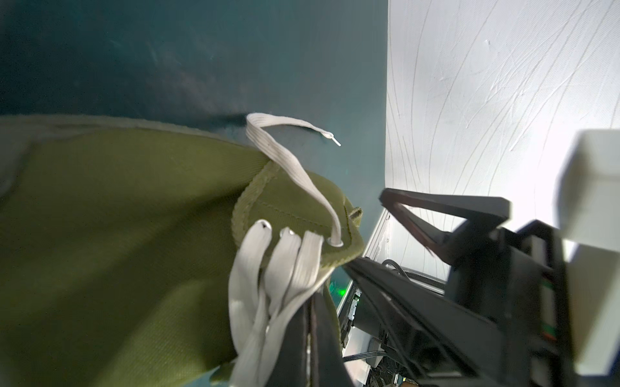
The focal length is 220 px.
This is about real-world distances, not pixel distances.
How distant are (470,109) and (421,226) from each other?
0.391 m

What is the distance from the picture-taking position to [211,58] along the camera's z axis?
0.124 metres

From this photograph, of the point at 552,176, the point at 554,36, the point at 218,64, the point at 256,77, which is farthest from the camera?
the point at 552,176

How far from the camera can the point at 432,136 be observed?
486 mm

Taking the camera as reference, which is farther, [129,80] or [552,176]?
[552,176]

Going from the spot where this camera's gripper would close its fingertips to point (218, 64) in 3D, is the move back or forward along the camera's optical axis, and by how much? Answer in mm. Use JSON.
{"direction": "forward", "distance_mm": 32}

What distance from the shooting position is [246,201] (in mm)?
116

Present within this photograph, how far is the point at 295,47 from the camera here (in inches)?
6.99

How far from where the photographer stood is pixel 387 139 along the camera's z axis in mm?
538

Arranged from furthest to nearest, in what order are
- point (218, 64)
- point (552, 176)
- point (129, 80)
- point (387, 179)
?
point (387, 179) → point (552, 176) → point (218, 64) → point (129, 80)

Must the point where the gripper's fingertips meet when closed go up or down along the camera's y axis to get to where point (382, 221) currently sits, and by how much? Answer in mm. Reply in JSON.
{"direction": "down", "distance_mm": 30}

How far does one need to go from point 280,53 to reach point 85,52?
0.380ft

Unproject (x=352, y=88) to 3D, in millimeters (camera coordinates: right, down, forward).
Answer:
(60, -124, 290)

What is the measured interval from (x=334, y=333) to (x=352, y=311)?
0.425 m

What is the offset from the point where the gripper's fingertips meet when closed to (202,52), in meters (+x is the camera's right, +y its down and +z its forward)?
(-0.058, -0.120, 0.024)

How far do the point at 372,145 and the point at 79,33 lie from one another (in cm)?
38.2

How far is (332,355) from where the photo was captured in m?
0.065

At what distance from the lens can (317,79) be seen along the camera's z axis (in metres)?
0.215

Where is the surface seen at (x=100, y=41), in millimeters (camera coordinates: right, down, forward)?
(-82, -54, 85)

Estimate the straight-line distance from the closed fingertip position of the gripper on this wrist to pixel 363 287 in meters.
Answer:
0.059

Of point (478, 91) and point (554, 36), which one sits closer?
point (554, 36)

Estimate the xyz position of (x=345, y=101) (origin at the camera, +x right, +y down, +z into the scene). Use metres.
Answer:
(0.048, -0.104, 0.276)

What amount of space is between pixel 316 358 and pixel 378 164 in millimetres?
425

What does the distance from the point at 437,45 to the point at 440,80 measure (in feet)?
0.196

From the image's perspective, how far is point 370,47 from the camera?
32.1cm

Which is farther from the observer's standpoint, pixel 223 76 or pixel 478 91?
pixel 478 91

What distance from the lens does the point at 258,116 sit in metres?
0.153
